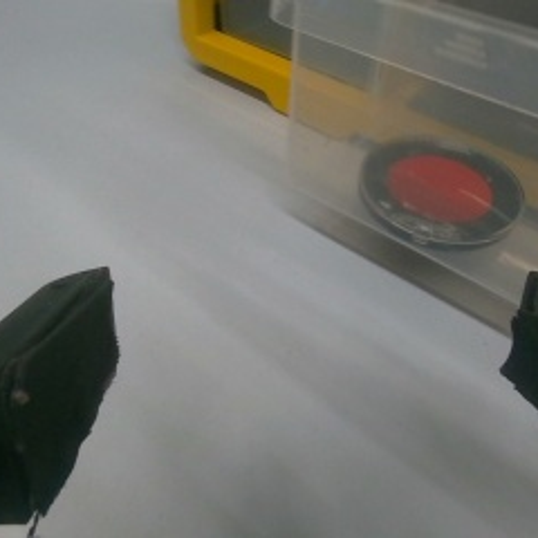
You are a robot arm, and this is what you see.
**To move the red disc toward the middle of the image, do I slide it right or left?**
left

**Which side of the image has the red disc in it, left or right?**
right

